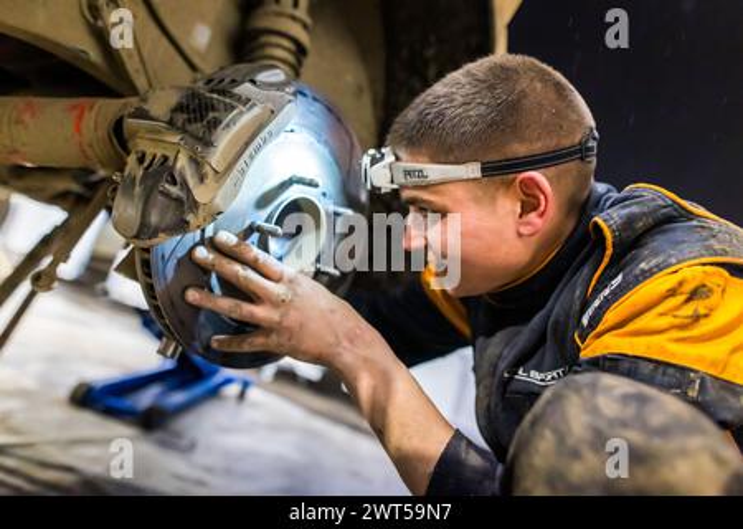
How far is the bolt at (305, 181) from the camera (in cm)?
81.3
